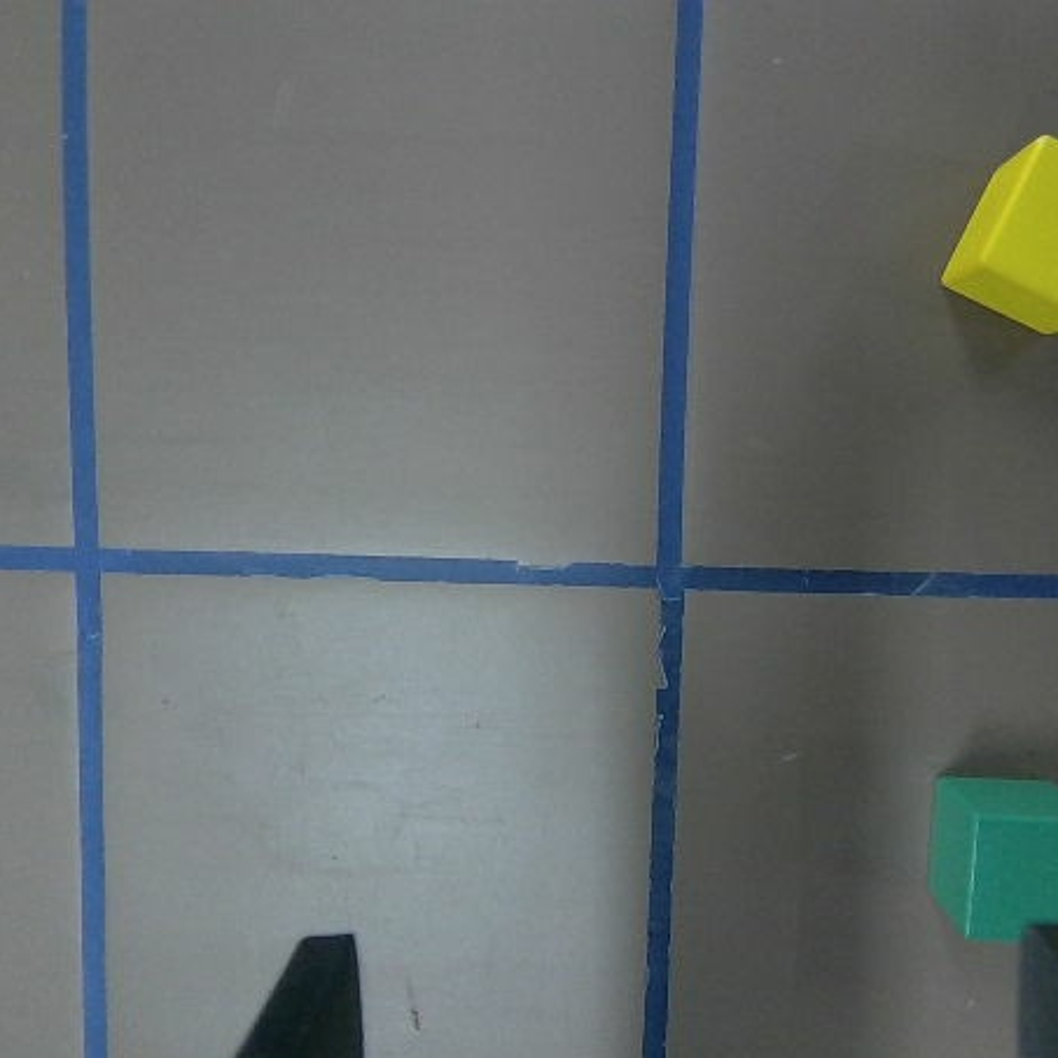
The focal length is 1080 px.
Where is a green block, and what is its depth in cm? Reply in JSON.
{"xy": [1014, 853], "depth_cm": 40.2}
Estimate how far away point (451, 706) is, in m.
0.450
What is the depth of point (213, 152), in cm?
42.7
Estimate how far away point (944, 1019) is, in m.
0.463
